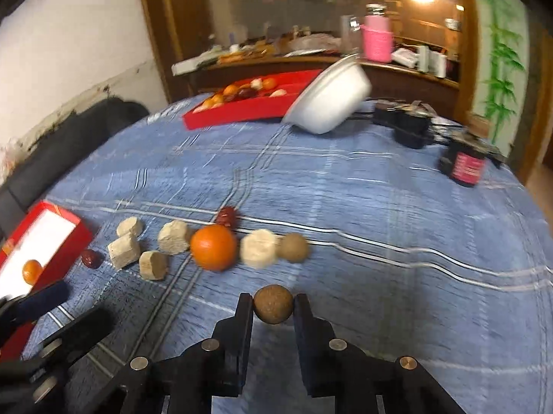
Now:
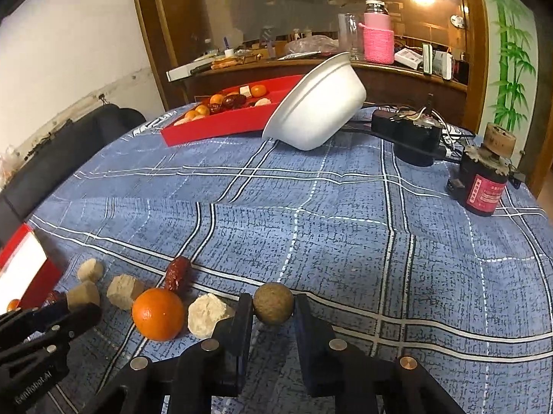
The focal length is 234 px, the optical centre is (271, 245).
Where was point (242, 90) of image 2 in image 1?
[254, 82]
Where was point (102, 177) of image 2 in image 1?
[123, 157]
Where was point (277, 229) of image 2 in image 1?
[305, 187]
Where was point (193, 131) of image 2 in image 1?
[214, 117]
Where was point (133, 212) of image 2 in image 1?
[167, 180]
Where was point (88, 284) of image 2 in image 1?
[130, 237]
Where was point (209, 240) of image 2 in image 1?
[248, 197]
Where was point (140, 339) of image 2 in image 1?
[190, 276]
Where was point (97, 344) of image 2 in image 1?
[141, 289]
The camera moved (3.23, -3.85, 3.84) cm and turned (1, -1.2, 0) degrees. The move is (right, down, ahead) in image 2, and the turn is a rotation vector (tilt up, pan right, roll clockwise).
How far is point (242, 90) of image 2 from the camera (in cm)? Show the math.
Match in image 1: (254, 82)
Lens distortion: too large to triangulate
Depth ≈ 42.8 cm
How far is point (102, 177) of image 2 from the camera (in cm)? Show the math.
Match in image 1: (123, 157)
Lens distortion: too large to triangulate
Depth ≈ 33.7 cm
